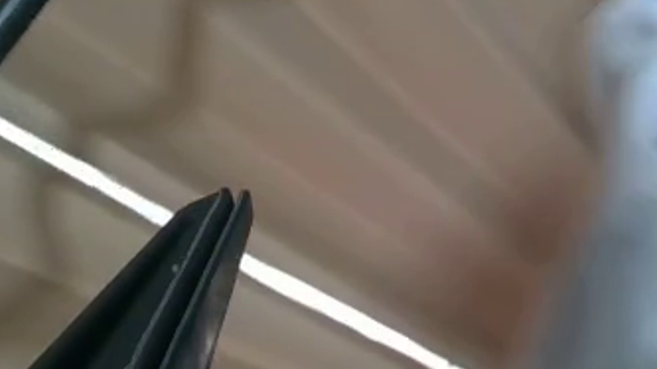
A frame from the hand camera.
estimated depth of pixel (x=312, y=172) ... 82 centimetres
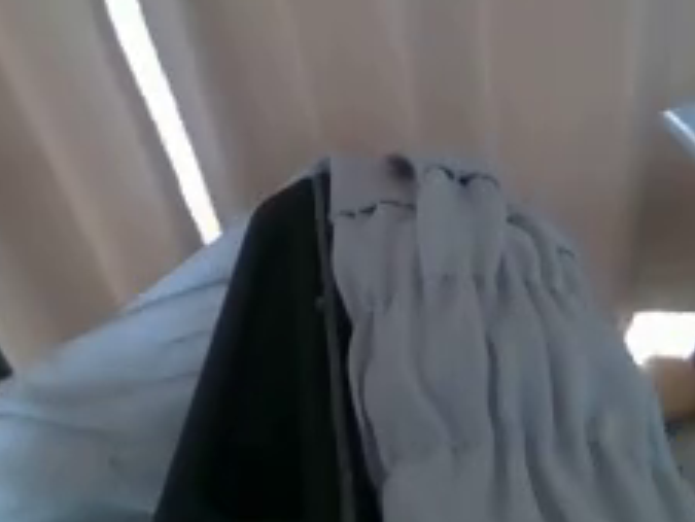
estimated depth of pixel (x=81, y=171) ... 89 centimetres
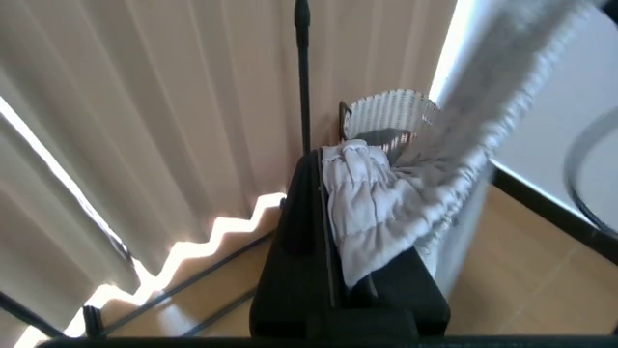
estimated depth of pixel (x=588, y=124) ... 104 centimetres
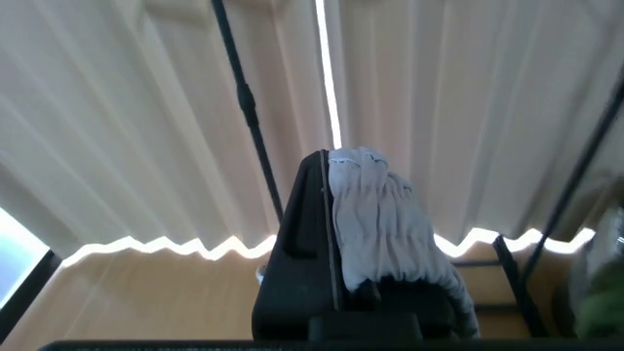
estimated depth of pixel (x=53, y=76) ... 91 centimetres
